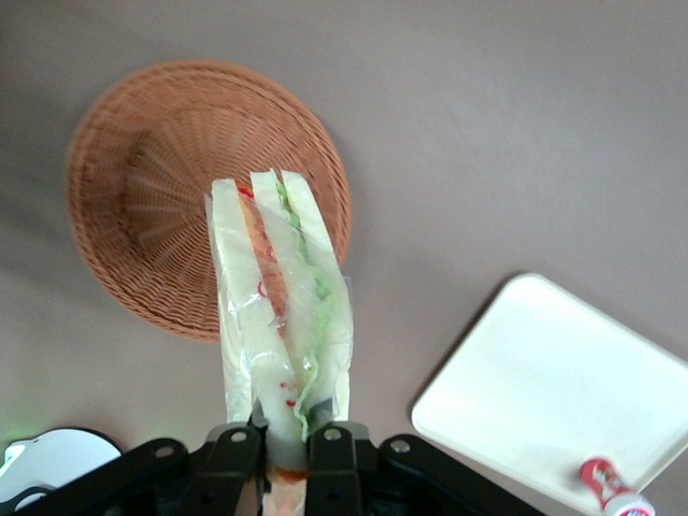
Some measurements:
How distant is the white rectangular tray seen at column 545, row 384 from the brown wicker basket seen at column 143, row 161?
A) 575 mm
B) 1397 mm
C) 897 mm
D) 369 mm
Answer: A
